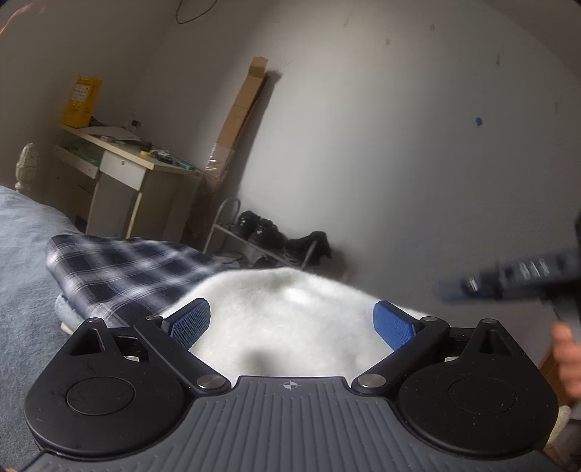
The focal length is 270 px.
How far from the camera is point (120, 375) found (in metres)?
0.058

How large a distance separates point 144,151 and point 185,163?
0.228 metres

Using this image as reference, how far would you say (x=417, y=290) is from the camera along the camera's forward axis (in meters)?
1.334

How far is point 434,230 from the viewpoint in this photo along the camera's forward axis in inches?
50.76

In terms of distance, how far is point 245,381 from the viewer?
0.211 feet

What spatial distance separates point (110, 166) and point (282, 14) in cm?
139.4

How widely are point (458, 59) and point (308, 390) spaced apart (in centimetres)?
189.3

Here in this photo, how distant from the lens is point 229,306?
189 millimetres

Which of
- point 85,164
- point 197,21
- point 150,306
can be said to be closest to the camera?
point 150,306

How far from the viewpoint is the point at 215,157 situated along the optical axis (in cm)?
132.3

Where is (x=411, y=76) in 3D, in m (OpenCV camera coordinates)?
(0.680, -0.928, 1.222)

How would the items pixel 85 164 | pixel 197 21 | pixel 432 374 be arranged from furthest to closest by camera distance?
pixel 197 21 > pixel 85 164 > pixel 432 374

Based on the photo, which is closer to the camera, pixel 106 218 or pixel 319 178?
pixel 106 218

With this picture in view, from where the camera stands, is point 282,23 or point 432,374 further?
point 282,23

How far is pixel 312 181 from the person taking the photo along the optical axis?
4.440 feet

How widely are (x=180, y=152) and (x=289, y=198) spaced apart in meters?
0.700

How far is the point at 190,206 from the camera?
134.1cm

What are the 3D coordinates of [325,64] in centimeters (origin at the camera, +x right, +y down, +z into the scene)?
(19.2, -99.5, 129.0)

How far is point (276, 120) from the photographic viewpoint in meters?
1.351

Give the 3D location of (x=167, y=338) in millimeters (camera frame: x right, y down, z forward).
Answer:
(-43, 34, 82)

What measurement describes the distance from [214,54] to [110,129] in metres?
0.784

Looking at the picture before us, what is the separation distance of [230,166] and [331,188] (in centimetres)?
55.3

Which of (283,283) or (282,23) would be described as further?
(282,23)
